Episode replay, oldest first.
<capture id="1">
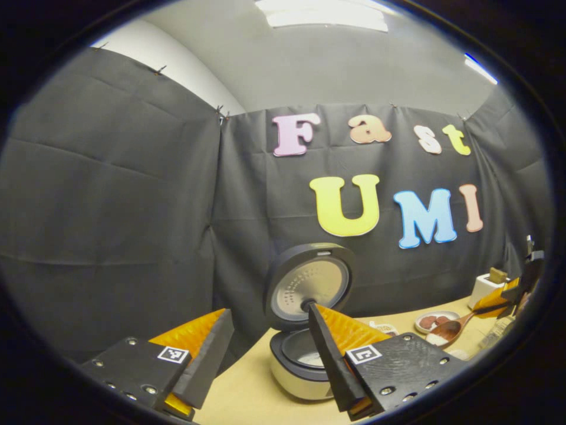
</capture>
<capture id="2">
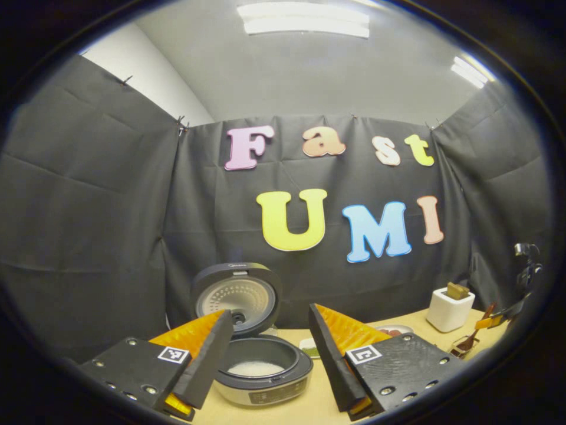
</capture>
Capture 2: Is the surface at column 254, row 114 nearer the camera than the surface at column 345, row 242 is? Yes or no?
no
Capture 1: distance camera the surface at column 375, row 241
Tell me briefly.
Somewhere near 32.8 inches.
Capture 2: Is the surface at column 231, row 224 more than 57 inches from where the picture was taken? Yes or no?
no
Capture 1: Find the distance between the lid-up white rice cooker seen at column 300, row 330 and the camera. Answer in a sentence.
Its depth is about 15.1 inches.
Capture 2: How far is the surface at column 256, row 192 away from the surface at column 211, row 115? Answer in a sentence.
I'd say 103.8 inches.
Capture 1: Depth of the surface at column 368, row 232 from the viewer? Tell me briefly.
Somewhere near 33.4 inches.
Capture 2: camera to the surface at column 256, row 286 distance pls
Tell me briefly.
Roughly 17.1 inches from the viewpoint.
